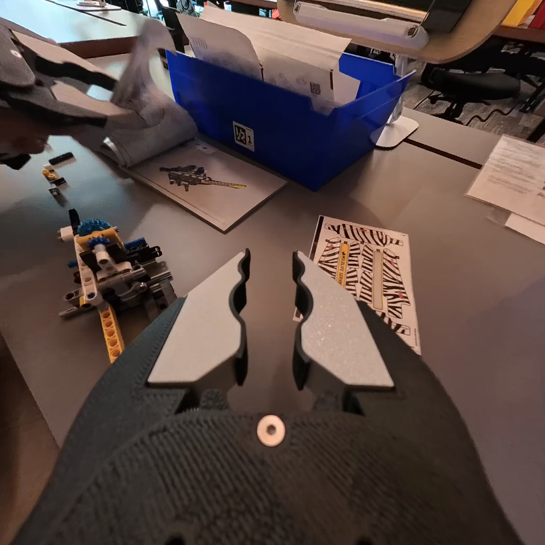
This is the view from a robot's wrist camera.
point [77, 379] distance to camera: 0.161 m
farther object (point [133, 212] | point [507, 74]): Point [507, 74]
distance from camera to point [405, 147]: 0.406 m
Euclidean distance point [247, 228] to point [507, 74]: 2.693 m
